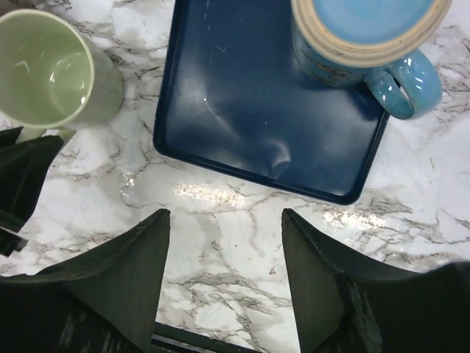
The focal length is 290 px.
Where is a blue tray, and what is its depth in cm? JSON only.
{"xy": [242, 114], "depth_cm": 28.6}
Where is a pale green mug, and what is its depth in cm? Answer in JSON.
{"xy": [61, 84], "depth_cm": 28.4}
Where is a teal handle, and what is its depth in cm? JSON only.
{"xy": [413, 71], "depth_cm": 16.8}
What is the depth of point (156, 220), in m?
0.12
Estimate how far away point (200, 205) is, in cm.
31.8
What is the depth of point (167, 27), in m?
0.28
